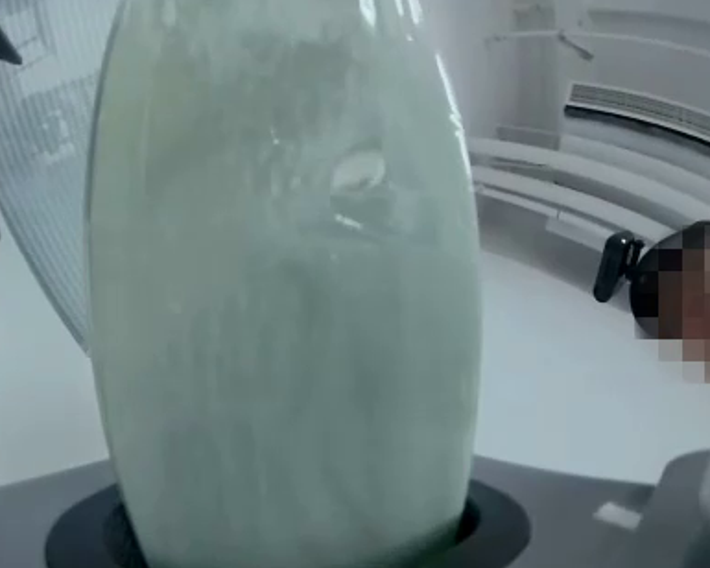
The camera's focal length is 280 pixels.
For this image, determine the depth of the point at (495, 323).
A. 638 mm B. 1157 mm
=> B
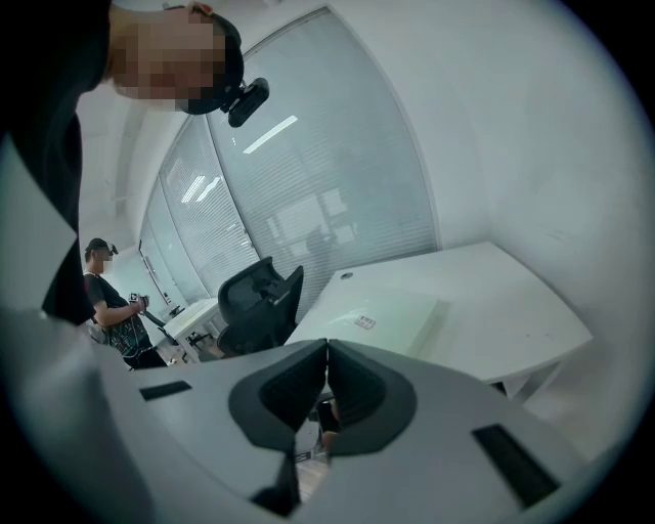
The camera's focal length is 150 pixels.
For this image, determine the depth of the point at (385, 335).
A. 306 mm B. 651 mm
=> A
